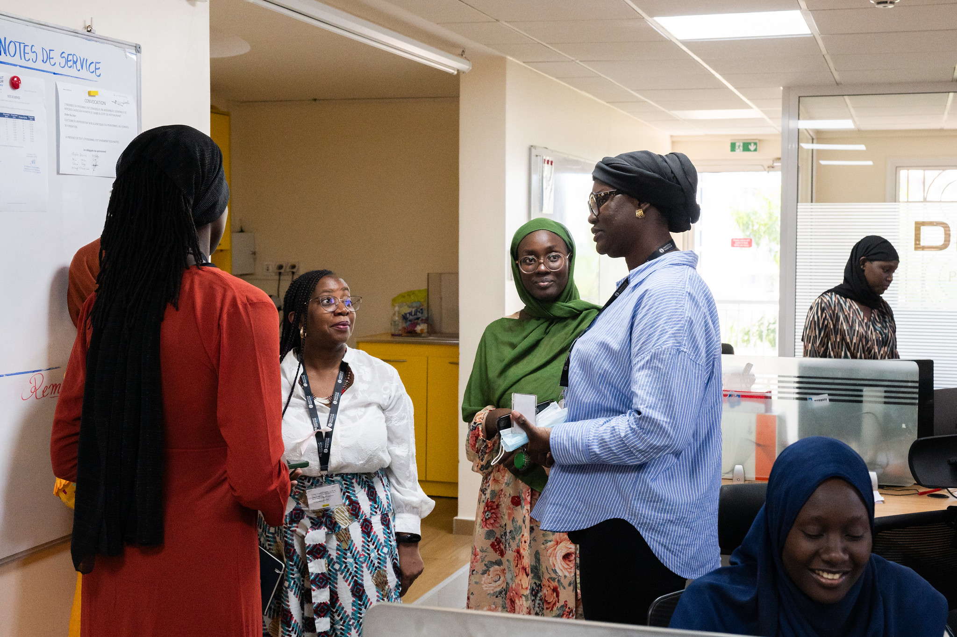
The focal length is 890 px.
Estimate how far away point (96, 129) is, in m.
2.348
